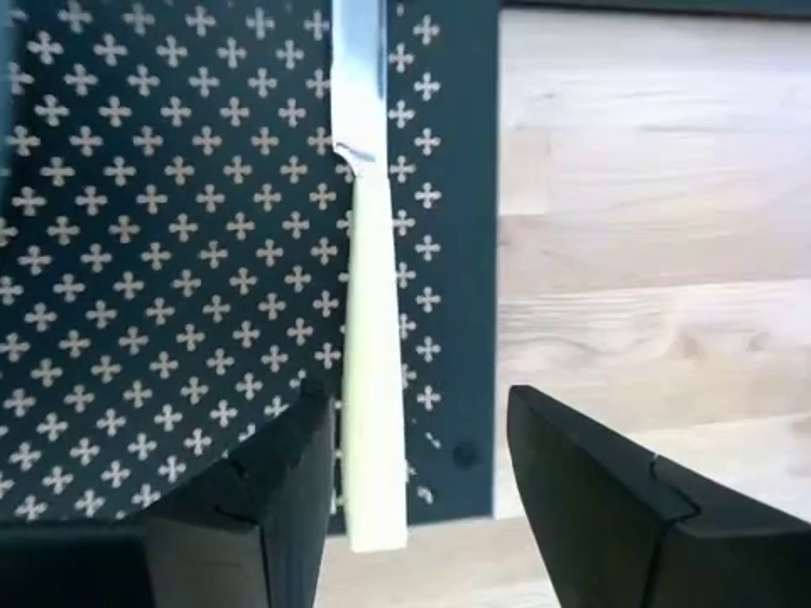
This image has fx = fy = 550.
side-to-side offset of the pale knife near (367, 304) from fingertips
left: 1.0 cm
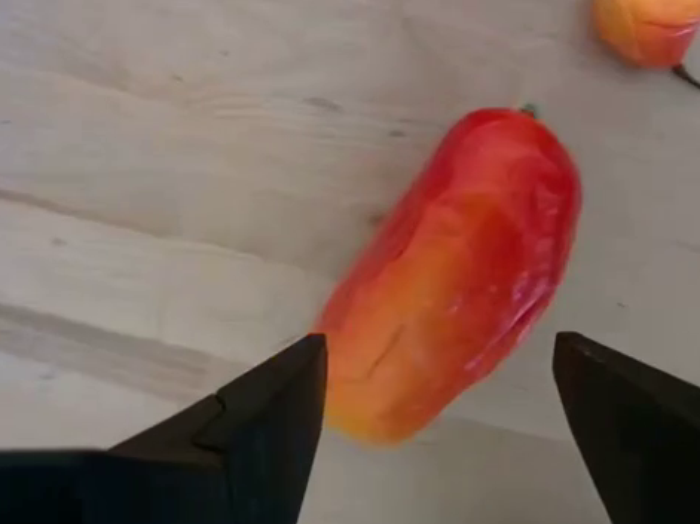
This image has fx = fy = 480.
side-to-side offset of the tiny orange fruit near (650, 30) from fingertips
right: 6.8 cm
